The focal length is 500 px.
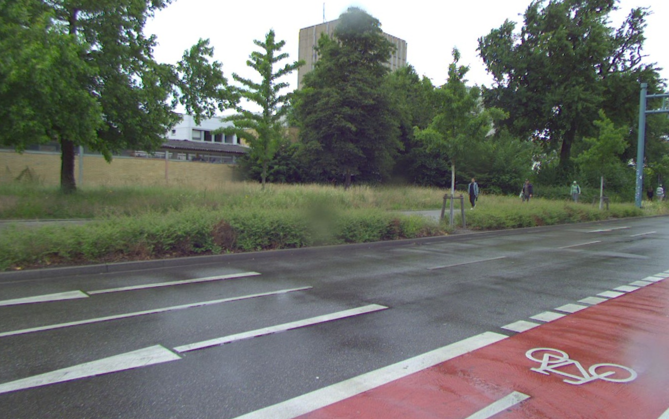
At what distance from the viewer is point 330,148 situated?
29.3 meters

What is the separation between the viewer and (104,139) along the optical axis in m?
18.0

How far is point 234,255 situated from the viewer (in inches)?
401

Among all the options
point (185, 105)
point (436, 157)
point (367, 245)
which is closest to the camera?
point (367, 245)

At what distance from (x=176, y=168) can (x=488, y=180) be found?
22626 mm

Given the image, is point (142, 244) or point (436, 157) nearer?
point (142, 244)

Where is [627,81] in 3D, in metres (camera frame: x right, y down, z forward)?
(23.23, -9.73, 39.49)

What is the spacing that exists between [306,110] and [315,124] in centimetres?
130

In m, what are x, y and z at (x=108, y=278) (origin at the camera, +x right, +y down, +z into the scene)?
(-3.61, 1.06, 7.89)

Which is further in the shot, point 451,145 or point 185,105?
point 185,105

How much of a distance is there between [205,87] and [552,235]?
1440cm

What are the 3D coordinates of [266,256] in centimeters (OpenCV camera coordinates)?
(-146, 96, 1066)

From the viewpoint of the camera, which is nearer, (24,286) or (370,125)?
(24,286)

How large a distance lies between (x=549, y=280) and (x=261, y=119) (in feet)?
58.5

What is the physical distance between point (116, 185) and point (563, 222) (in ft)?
72.5

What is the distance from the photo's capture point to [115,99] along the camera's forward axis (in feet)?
58.6

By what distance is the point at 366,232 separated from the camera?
13.2 metres

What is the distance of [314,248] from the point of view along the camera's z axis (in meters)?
11.6

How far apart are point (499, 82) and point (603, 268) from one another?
116 ft

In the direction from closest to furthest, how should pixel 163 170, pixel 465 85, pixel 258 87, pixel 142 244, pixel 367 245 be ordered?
pixel 142 244
pixel 367 245
pixel 465 85
pixel 258 87
pixel 163 170

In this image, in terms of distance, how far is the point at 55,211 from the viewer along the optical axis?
1436cm

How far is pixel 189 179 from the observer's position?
32413mm

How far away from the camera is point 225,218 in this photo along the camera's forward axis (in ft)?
35.9
